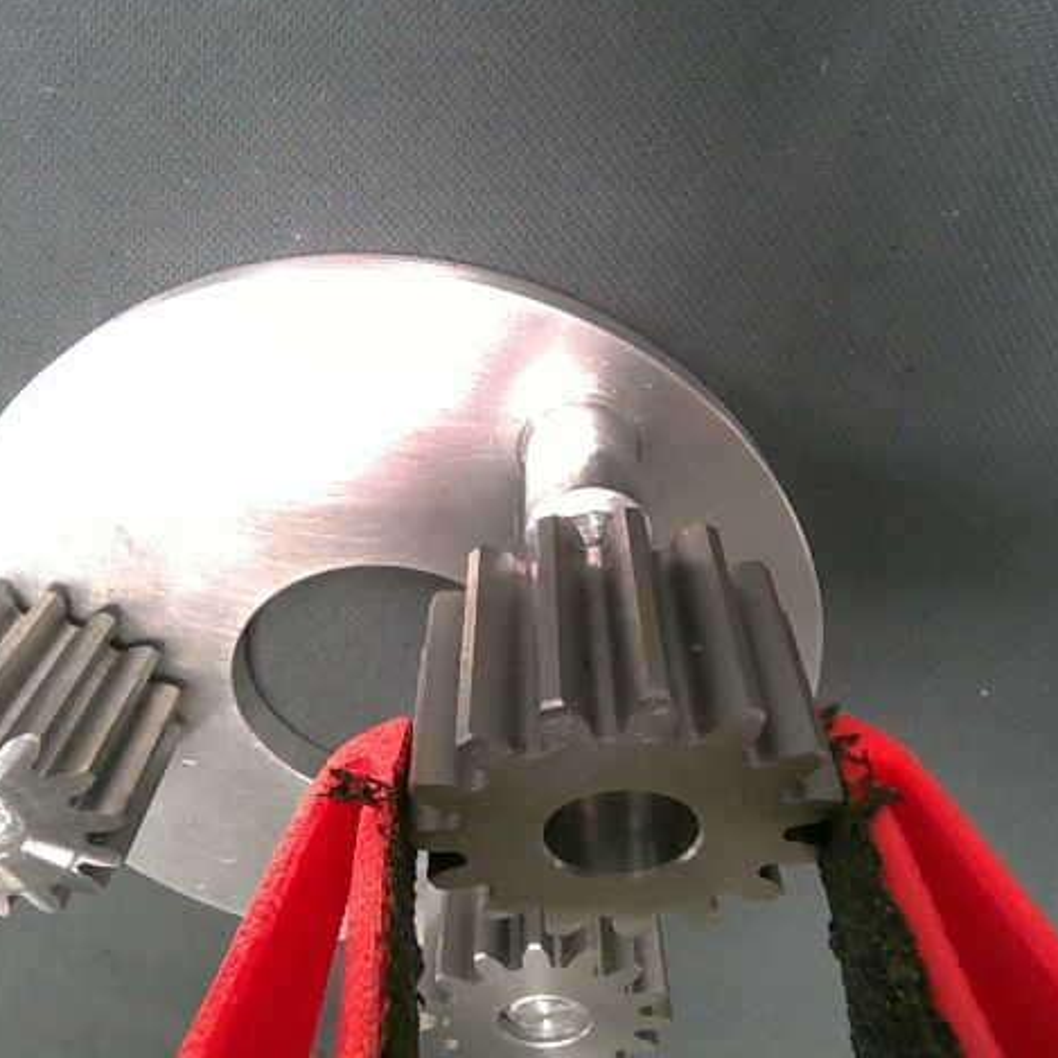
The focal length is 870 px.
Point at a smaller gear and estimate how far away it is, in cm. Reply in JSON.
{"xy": [513, 989], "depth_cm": 13.6}
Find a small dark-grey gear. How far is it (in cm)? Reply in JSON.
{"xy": [623, 759], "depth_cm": 7.6}
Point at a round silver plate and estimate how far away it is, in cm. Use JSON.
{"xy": [283, 425], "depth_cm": 11.7}
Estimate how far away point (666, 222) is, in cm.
10.9
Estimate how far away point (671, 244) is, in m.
0.110
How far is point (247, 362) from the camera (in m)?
0.112
